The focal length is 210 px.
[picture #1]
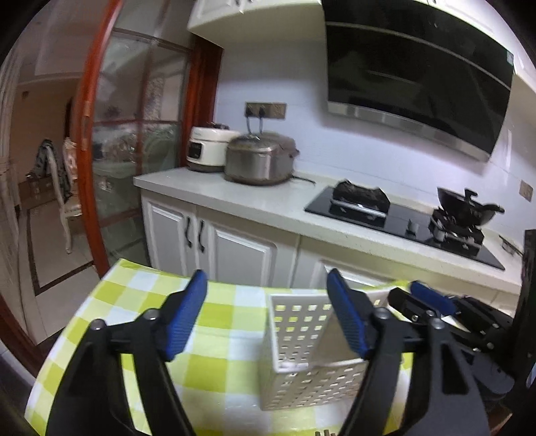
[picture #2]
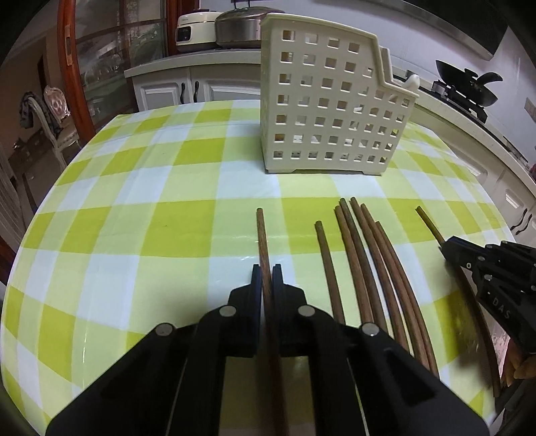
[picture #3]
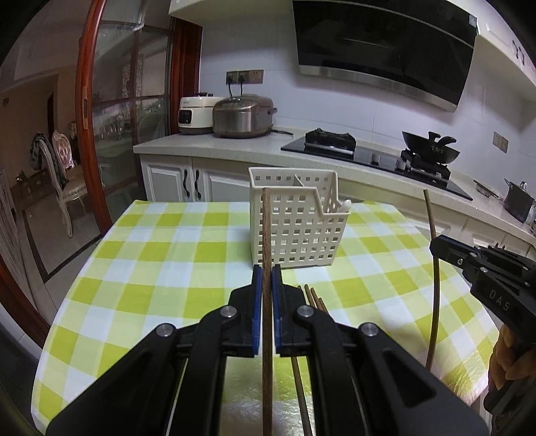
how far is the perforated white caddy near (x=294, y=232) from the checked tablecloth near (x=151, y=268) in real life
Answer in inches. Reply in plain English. It's about 9.9 in.
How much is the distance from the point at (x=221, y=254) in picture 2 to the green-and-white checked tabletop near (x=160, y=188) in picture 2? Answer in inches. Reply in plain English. That's roughly 4.0 in.
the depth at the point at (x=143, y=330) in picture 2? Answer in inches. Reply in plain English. 4.0 in from the camera.
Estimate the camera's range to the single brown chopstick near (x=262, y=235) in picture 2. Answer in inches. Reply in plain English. The single brown chopstick near (x=262, y=235) in picture 2 sits about 6.1 in away.
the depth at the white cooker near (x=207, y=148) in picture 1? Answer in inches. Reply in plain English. Looks like 35.7 in.
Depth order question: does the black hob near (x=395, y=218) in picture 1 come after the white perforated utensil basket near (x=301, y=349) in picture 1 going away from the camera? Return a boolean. true
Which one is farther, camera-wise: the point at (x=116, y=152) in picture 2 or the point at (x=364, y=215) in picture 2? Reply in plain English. The point at (x=116, y=152) in picture 2 is farther.
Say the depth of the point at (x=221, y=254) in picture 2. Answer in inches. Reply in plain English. It's about 5.6 in away.
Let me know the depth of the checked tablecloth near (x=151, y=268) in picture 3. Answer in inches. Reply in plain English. Its depth is about 12.3 in.
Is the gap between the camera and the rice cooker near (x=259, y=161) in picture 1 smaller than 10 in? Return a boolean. false
